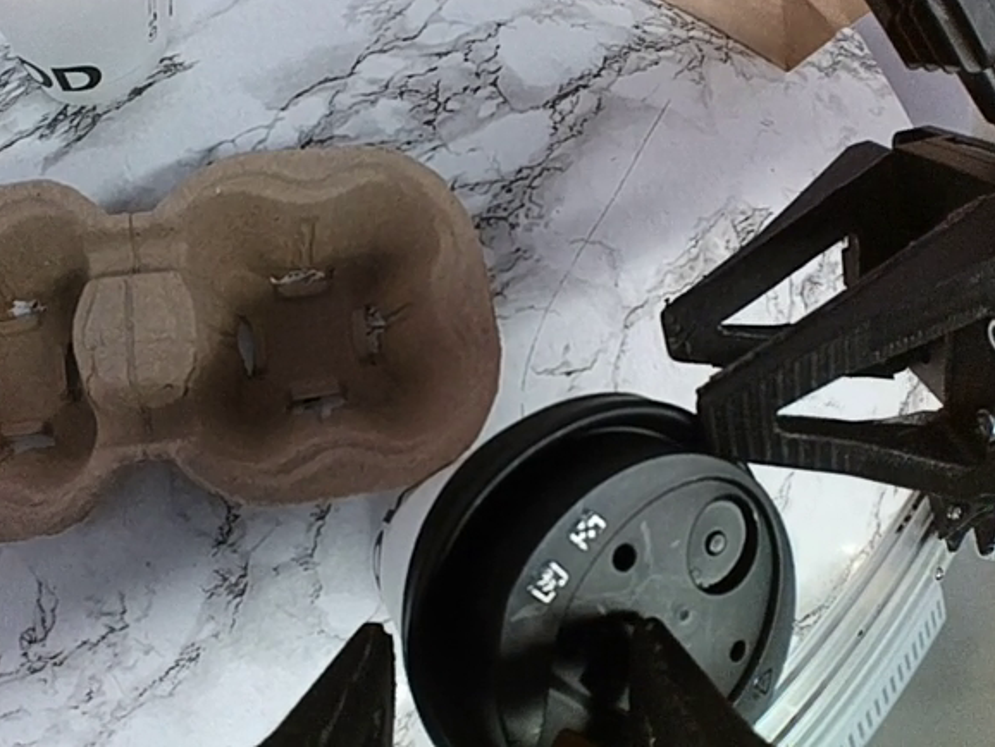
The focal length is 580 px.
Which side of the photo is the brown cardboard cup carrier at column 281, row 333 on, right or left?
left
Splitting the image down the middle, would the right piece hold less or more of the brown cardboard cup carrier than the left piece?
less
